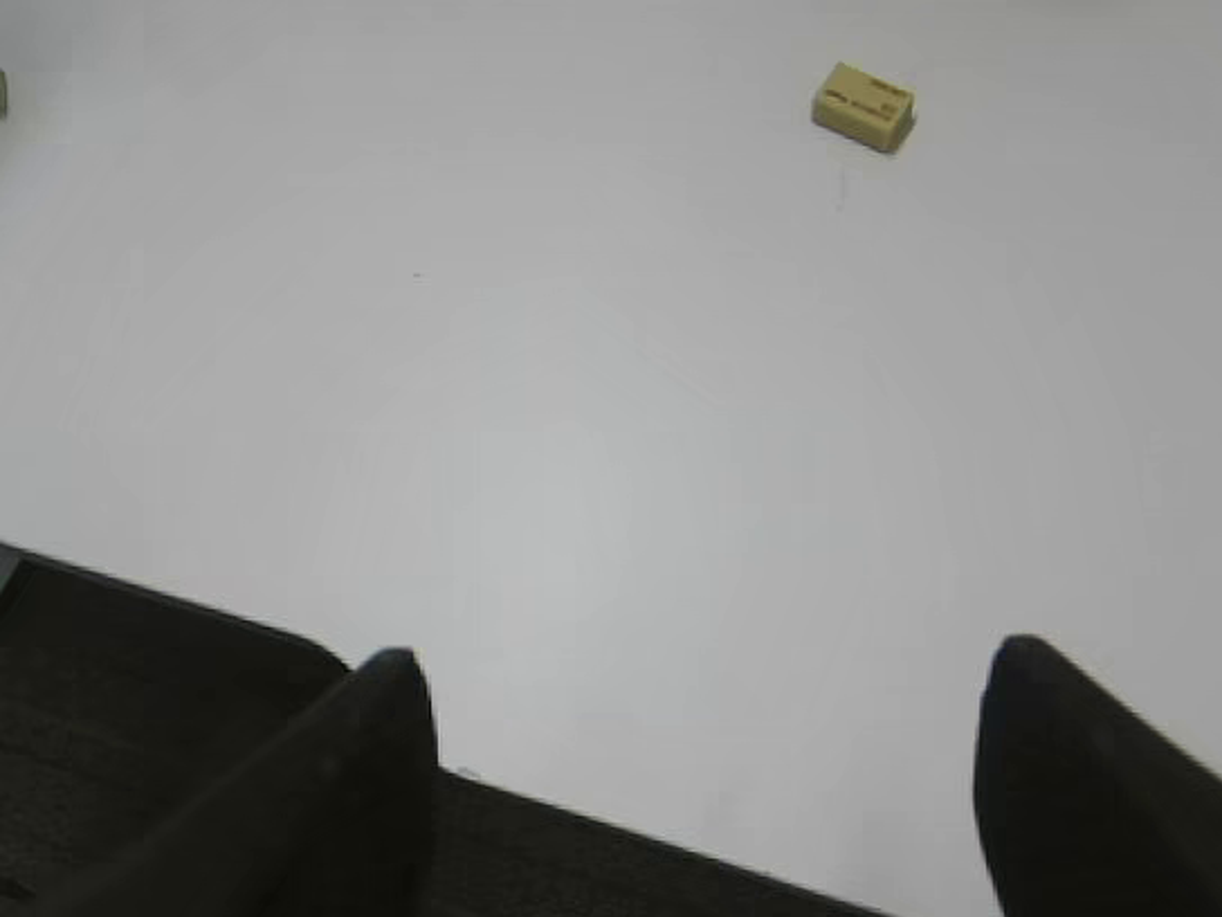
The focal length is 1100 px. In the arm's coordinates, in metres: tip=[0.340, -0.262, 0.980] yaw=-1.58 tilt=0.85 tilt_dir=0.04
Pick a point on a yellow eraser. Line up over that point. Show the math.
Yellow eraser: pixel (861, 106)
Spot straight below the gripper: (737, 885)
Offset right in the picture ≈ 0.050 m
Offset up in the picture ≈ 0.261 m
Picture right, in the arm's axes = (cos(yaw), sin(yaw)) = (cos(-1.58), sin(-1.58)) = (-0.009, -1.000)
Picture up, in the arm's axes = (-sin(yaw), cos(yaw)) = (1.000, -0.009)
Move = offset right × picture right + offset up × picture up = 0.050 × (-0.009, -1.000) + 0.261 × (1.000, -0.009) = (0.261, -0.052) m
Target = tip + move = (0.340, -0.262) + (0.261, -0.052) = (0.601, -0.314) m
Distance to move = √(0.261² + (-0.052)²) = 0.266 m
Lined up already (within 0.02 m)? 0.266 ≥ 0.02, so no
